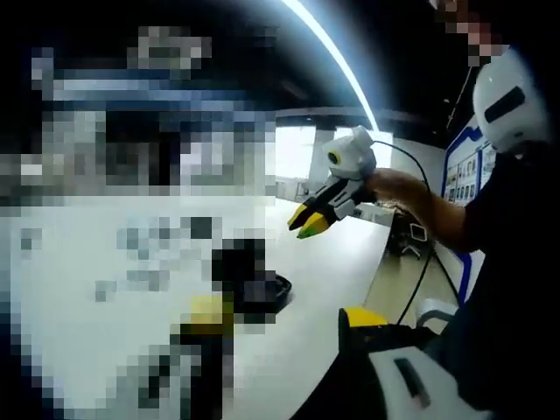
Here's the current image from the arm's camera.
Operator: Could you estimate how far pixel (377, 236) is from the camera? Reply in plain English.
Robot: From the lens, pixel (377, 236) is about 59 cm away.
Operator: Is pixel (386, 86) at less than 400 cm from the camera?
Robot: yep
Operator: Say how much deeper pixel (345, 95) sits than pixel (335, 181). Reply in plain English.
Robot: With pixel (335, 181) set to zero depth, pixel (345, 95) sits at 264 cm.
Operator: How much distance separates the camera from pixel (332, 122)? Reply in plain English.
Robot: From where the picture was taken, pixel (332, 122) is about 439 cm away.
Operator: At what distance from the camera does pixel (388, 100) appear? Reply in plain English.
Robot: The camera is separated from pixel (388, 100) by 253 cm.
